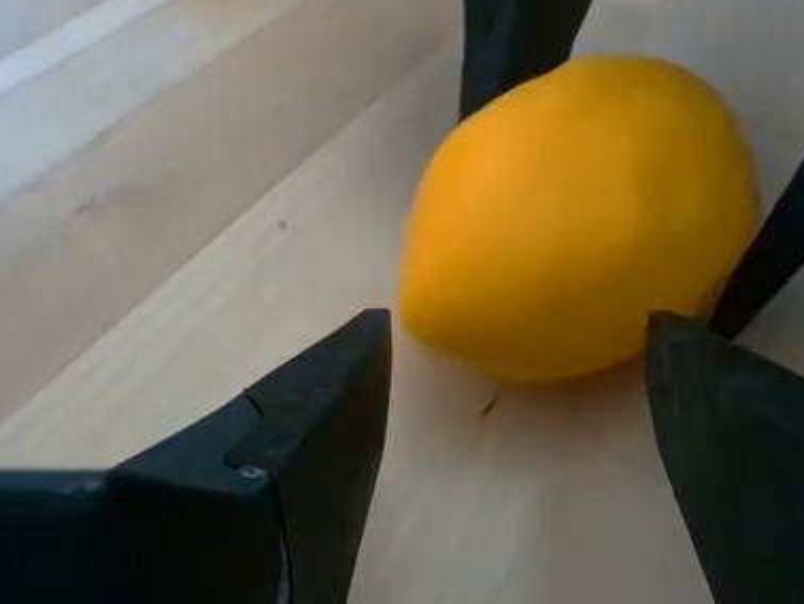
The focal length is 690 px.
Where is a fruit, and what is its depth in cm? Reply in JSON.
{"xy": [581, 220], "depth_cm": 11.0}
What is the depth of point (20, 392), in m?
0.134
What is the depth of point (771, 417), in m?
0.070
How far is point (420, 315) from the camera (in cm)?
12.2
